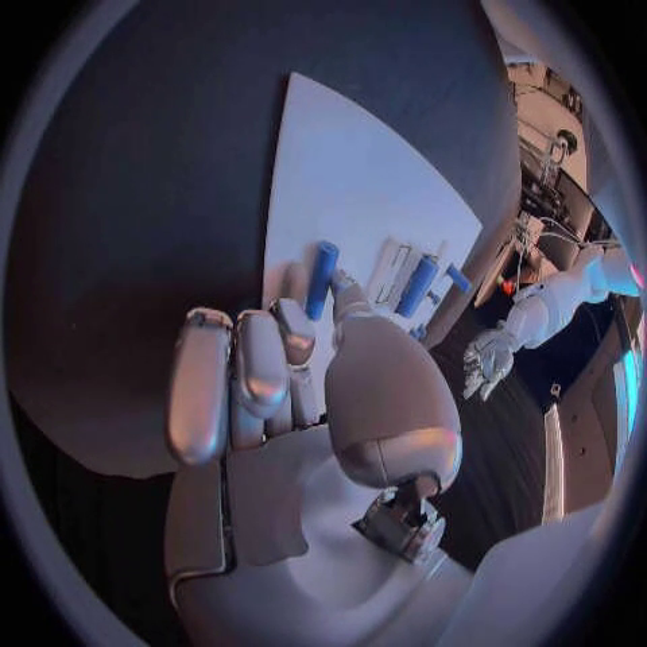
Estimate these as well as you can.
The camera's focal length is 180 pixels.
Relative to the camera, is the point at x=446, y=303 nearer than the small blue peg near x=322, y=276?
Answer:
nope
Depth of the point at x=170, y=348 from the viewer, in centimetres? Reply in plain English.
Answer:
The distance from the camera to the point at x=170, y=348 is 10.8 centimetres.
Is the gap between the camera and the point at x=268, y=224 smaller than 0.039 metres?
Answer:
nope
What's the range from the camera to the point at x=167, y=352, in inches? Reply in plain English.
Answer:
Relative to the camera, the point at x=167, y=352 sits at a depth of 4.2 inches.
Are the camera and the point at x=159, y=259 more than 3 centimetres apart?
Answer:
yep
